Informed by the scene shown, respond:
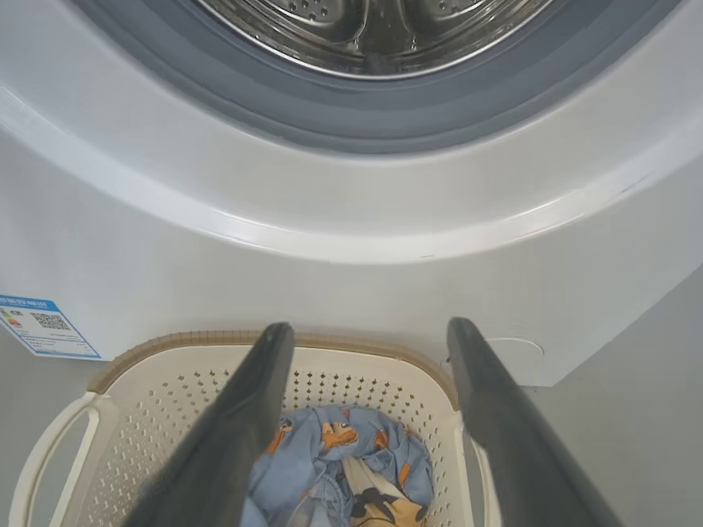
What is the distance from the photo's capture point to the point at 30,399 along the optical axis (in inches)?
16.15

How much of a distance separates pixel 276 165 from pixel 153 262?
0.393 feet

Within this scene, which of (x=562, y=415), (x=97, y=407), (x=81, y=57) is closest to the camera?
(x=81, y=57)

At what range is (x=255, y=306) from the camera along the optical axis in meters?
0.328

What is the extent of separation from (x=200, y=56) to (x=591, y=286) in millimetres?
314

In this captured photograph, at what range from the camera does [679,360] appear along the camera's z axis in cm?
50.8

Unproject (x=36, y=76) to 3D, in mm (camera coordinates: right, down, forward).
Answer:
(-158, -94, 198)

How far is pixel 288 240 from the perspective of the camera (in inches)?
10.91

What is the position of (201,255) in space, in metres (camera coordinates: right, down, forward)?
(-0.104, -0.005, 0.278)

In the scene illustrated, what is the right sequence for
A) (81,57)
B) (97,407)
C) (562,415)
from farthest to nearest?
(562,415) → (97,407) → (81,57)

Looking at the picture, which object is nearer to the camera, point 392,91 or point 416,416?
point 392,91

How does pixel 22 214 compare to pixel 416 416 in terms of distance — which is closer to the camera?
pixel 22 214

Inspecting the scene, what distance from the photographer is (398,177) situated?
9.62 inches

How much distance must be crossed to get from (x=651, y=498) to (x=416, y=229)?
418 millimetres

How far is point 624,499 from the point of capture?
38.9 centimetres

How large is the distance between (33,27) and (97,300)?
0.206 m

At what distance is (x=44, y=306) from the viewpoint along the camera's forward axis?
0.329 m

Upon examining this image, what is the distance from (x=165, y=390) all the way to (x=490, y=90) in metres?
0.338

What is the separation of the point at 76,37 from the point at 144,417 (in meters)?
0.283

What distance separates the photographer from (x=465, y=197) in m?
0.253

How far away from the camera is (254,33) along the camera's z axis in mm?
254

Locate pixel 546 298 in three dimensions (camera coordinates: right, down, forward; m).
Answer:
(0.162, 0.029, 0.311)

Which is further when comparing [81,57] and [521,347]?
[521,347]
